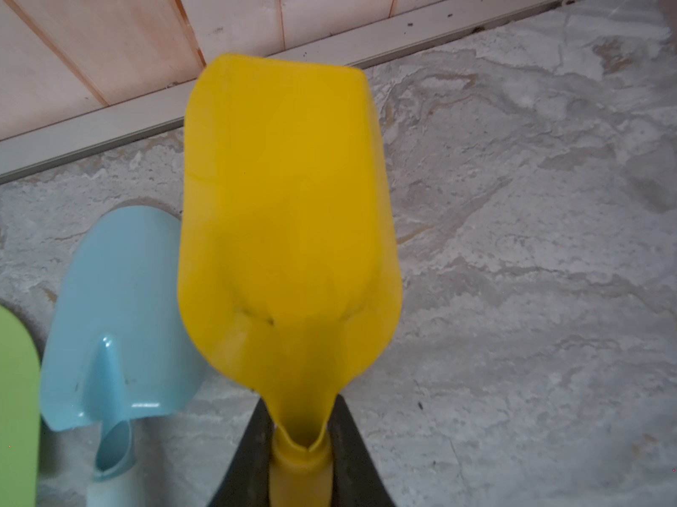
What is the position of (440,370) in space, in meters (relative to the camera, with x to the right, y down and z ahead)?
(0.043, 0.048, 0.132)

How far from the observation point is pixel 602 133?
0.159m

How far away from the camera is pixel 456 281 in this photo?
0.456 ft

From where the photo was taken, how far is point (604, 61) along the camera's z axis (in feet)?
0.547

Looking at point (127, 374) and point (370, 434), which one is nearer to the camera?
point (127, 374)

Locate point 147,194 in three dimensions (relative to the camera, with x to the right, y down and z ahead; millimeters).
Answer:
(-96, -28, 131)

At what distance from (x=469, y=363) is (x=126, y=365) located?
14.2cm

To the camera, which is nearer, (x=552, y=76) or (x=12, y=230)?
(x=12, y=230)

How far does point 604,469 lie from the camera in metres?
0.132

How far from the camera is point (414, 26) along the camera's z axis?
17.2 cm

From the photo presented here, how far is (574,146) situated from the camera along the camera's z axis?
15.6 centimetres

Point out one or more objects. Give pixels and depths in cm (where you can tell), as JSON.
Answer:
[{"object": "table", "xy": [530, 263], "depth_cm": 14.4}, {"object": "blue shovel", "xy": [120, 315], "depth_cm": 10.4}, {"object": "yellow shovel", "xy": [287, 197]}]

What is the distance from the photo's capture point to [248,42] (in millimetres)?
156

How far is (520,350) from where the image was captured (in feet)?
0.449

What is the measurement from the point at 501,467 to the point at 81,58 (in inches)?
10.45

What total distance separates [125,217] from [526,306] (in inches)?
7.43

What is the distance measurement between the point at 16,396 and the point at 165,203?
99mm

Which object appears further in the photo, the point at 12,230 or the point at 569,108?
the point at 569,108
